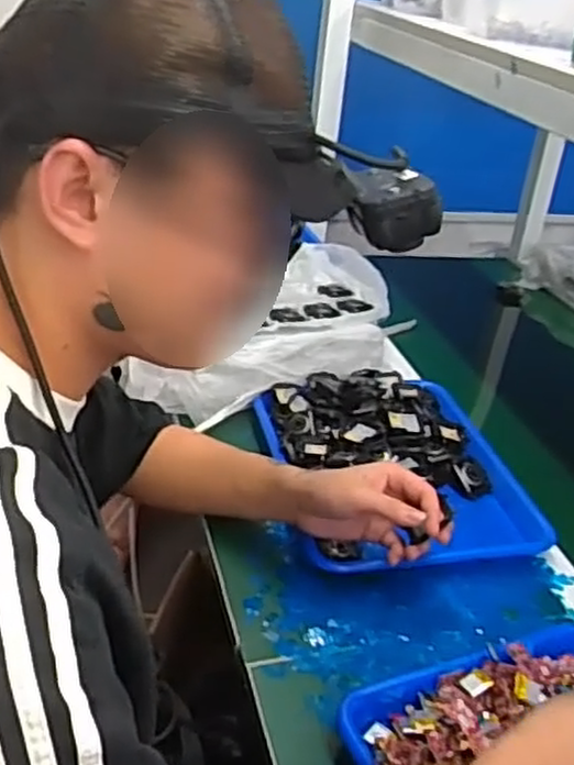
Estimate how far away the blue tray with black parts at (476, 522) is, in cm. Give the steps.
Edge pixels: (294, 542), (546, 518)
True span ≈ 27.5 cm
Span in the image = sqrt((546 - 294)^2 + (542 - 518)^2) = 253 px
Focal length ≈ 810 px
Depth = focal length * true span / span in the image = 810 * 27.5 / 253 = 88.0 cm
